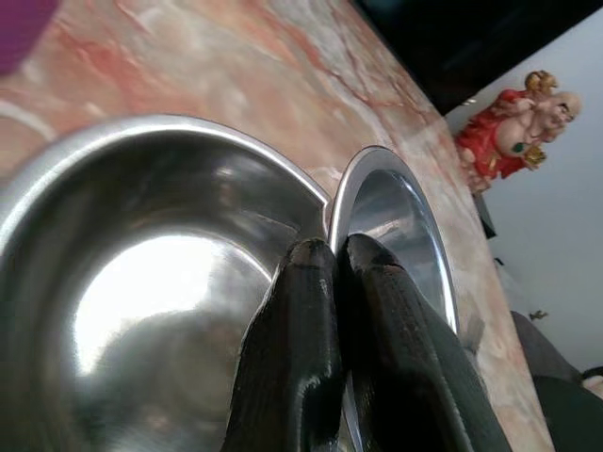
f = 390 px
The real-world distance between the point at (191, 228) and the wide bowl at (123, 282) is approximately 37 mm.
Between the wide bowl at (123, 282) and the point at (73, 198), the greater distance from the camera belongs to the wide bowl at (123, 282).
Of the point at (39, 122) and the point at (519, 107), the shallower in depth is the point at (39, 122).
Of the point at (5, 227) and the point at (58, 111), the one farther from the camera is the point at (58, 111).
